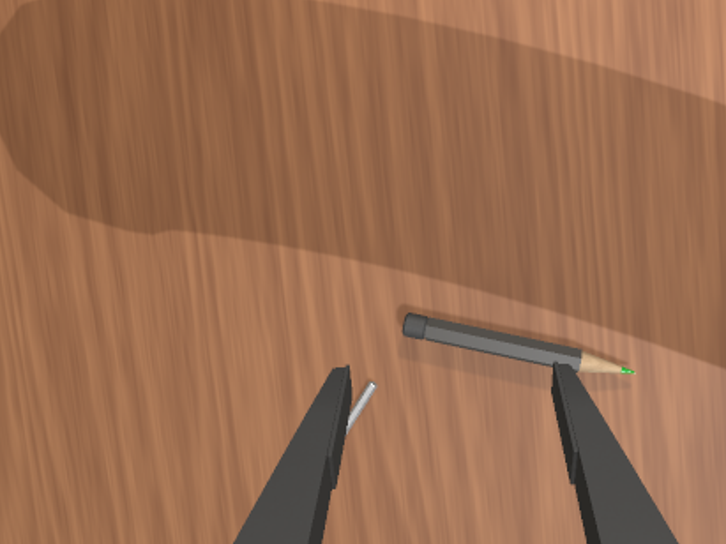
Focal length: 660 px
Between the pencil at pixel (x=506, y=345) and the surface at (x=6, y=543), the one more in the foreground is the pencil at pixel (x=506, y=345).
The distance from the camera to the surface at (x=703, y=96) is 237 mm.
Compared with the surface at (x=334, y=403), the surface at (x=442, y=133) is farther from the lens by 114 mm.
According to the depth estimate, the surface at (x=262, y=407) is 309 mm from the camera.
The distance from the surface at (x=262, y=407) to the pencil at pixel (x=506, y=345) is 114 mm.
